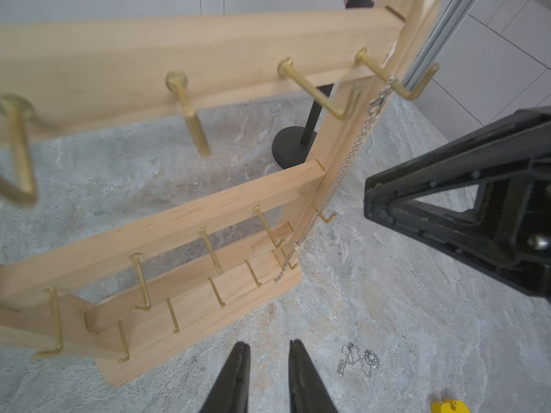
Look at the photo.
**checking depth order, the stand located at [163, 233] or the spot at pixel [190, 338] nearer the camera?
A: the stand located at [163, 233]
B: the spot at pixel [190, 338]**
A: the stand located at [163, 233]

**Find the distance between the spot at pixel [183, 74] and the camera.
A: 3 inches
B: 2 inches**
A: 3 inches

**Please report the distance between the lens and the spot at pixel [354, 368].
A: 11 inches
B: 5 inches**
A: 11 inches

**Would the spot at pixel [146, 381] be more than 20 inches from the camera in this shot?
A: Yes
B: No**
B: No

